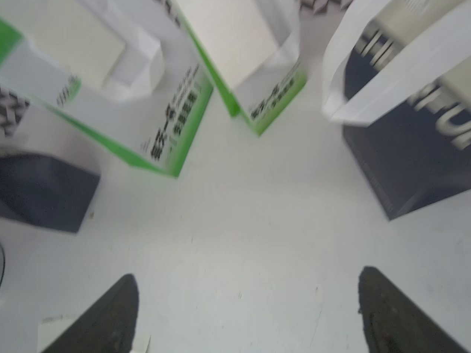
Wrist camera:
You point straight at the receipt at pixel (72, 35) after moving 19.0 centimetres to the left and 6.3 centimetres up.
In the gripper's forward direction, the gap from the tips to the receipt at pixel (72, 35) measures 24.5 centimetres.
